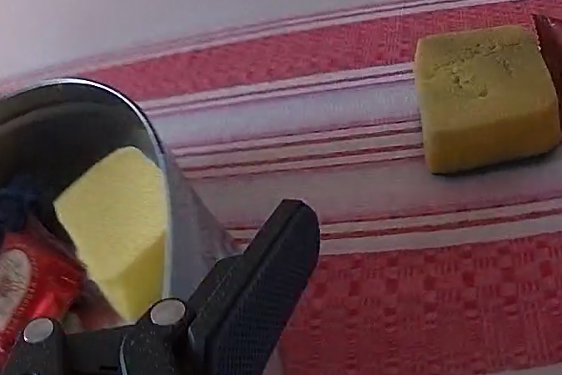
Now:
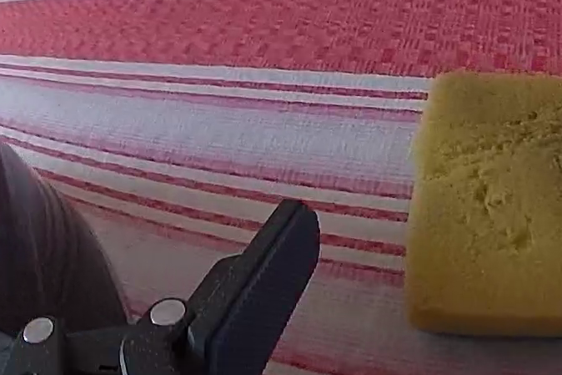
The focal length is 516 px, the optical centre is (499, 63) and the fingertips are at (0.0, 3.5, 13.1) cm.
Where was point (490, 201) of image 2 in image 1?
[463, 82]
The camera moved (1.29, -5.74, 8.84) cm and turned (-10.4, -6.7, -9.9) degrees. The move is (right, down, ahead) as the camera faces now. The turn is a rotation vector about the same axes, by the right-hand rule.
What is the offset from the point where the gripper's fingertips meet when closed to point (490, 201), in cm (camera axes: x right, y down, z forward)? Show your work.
Same point in image 1: (463, 82)
Lens distortion: small
Without the rotation = (463, 82) rotated by (10.4, 6.7, 9.9) degrees = (529, -13)
Shift in y = -13 - 201 = -214 px
Pixels from centre = -13 - 63 = -76 px
Depth = (focal length × move down - pixels from centre × move ahead) / shift = (516 × (-5.74) - (-76) × 8.84) / (-214) = (-2961.84 - (-671.84)) / (-214) = -2290 / (-214) = 10.7 cm
Right of the camera = (x - centre x) × depth / focal length = (490 - 499) × 10.7 / 516 = -0.2 cm
Down from the camera = (y - centre y) × depth / focal length = (201 - 63) × 10.7 / 516 = 2.9 cm
Offset = (right, down, depth) - fingertips = (-0.2, 2.9, 10.7) - (0.0, 3.5, 13.1) = (-0.2, -0.6, -2.4) cm
Would closing now pinch that exact spot? maybe
